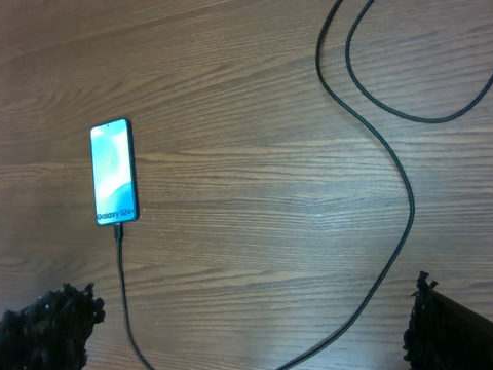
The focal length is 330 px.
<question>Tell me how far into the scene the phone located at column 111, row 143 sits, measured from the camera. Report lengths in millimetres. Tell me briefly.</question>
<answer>Along the camera's viewing axis, the phone located at column 111, row 143 is 516 millimetres out.</answer>
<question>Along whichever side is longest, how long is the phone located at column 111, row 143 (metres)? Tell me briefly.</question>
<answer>The estimated length of the phone located at column 111, row 143 is 0.156 metres.</answer>
